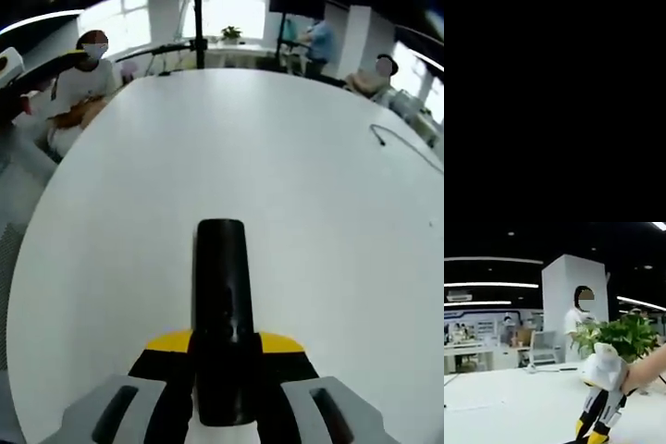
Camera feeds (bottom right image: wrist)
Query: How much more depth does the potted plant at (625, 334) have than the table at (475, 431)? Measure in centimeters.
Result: Approximately 37 centimeters.
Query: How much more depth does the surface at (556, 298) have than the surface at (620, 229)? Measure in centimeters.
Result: Approximately 118 centimeters.
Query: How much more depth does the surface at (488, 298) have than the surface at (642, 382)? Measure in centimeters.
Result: Approximately 453 centimeters.
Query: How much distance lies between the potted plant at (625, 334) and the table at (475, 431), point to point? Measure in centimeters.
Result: Approximately 65 centimeters.
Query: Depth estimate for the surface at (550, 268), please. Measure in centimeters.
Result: Approximately 392 centimeters.
